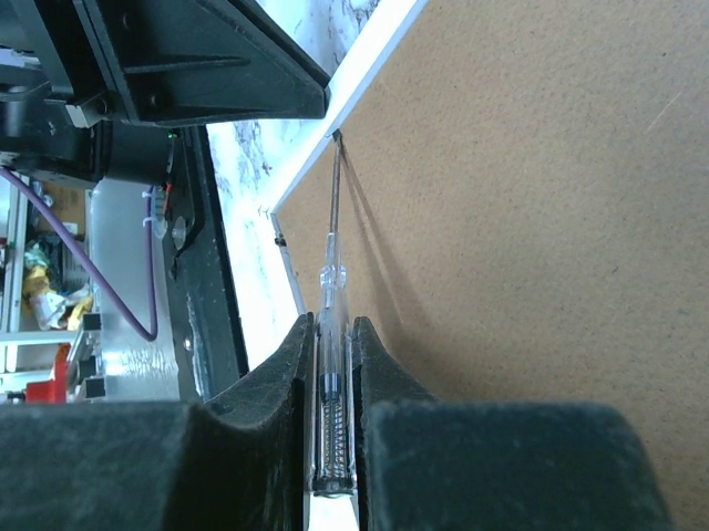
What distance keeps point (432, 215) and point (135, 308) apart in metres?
0.509

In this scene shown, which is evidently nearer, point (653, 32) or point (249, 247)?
point (653, 32)

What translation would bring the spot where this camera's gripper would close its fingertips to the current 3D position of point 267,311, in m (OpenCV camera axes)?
(-0.051, 0.007, 0.125)

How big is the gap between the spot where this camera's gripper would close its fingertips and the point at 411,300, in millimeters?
26

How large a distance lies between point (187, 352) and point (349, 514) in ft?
0.788

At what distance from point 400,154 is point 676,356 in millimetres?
105

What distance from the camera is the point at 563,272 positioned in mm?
111

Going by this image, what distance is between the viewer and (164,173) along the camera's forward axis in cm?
40.6

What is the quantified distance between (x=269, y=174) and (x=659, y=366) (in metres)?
0.239

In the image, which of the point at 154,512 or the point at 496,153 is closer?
the point at 154,512

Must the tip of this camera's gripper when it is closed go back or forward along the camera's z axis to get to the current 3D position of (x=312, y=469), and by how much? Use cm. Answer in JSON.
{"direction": "back", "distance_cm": 4.8}

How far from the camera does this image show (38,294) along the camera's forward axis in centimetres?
211.9

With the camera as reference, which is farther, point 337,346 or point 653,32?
point 337,346

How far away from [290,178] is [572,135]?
0.451 feet

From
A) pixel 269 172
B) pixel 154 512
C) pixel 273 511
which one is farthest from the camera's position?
pixel 269 172

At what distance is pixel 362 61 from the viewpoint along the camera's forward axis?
0.557 feet

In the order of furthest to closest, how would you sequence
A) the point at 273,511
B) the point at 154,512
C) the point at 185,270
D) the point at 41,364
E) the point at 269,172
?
the point at 41,364, the point at 185,270, the point at 269,172, the point at 273,511, the point at 154,512

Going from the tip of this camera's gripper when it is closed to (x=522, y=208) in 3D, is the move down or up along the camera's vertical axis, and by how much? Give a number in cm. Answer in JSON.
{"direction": "up", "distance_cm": 3.6}

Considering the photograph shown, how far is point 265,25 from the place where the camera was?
174mm

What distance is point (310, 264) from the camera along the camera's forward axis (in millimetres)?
208

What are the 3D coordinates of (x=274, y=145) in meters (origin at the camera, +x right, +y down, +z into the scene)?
(-0.053, -0.079, 0.276)

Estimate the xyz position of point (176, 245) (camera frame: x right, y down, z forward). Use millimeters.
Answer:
(-168, -22, 400)

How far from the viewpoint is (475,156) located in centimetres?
13.3

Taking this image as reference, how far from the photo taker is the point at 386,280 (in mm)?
163

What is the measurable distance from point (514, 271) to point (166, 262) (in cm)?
40.2

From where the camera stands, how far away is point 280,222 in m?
0.230

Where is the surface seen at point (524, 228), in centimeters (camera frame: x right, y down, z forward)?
(4.6, -1.1, 12.0)
